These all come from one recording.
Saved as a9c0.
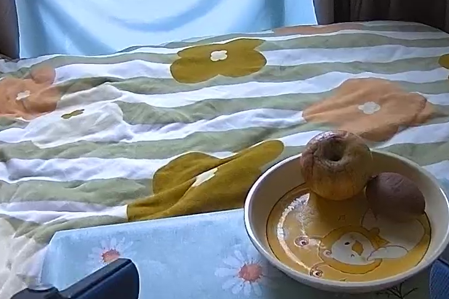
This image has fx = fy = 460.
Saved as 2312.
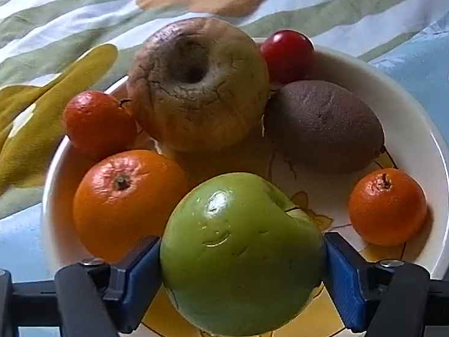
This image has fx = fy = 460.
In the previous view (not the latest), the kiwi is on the right.
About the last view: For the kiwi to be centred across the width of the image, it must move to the left.
